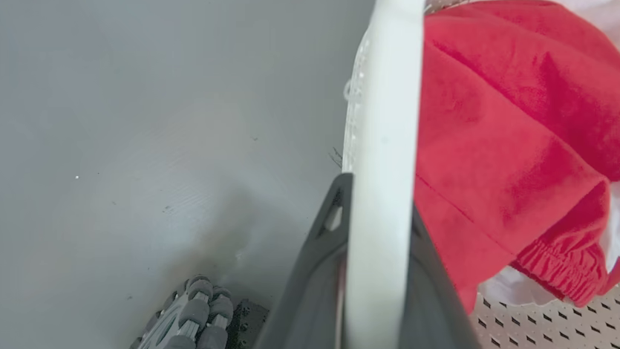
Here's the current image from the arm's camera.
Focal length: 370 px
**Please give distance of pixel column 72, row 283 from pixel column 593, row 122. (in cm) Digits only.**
28.7

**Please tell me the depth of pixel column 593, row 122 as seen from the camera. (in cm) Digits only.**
13.6

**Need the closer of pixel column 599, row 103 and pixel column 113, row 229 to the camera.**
pixel column 599, row 103

